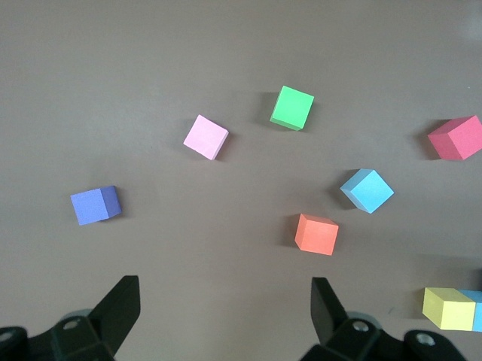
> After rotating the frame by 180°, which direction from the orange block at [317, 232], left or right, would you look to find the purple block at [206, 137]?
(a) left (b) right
(b)
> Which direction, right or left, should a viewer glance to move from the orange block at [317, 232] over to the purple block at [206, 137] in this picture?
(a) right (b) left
(b)
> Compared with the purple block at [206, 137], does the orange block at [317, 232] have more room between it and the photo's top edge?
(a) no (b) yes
(b)
